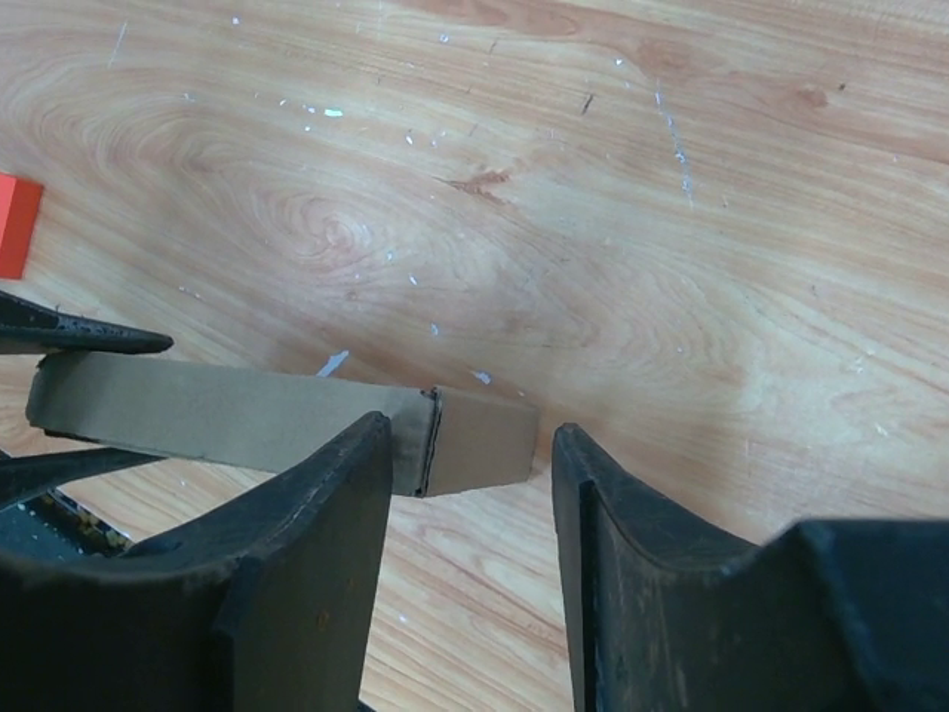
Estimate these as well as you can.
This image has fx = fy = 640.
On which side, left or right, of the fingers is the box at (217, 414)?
left

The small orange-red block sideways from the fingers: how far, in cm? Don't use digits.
left twenty-three centimetres

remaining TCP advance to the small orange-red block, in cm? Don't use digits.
seventeen centimetres

